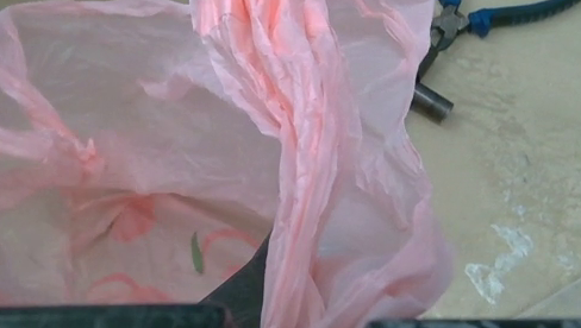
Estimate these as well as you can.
farther one between the surface at (543, 49) and the surface at (12, 168)	The surface at (543, 49).
the surface at (489, 303) distance from lens	14.9 inches.
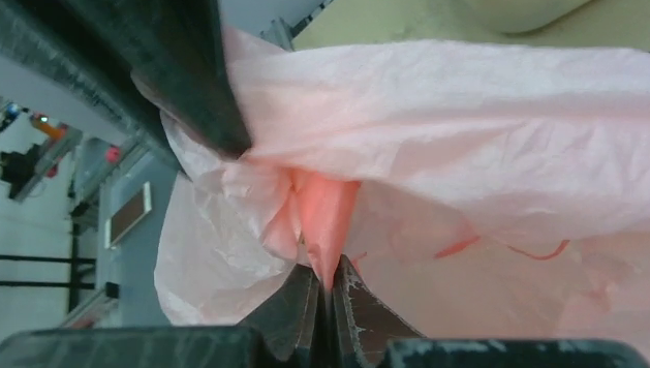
farther one between the surface at (472, 3) and the surface at (425, 102)	The surface at (472, 3).
the surface at (344, 27) distance from lens	27.3 inches.
